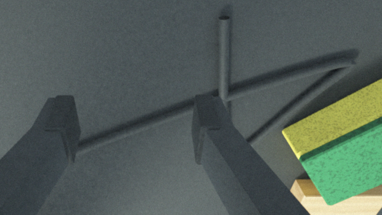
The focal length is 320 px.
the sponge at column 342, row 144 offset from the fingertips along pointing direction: 3.0 centimeters
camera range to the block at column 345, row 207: 24.4 centimeters
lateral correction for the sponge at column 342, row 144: Right
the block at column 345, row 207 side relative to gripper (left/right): Right
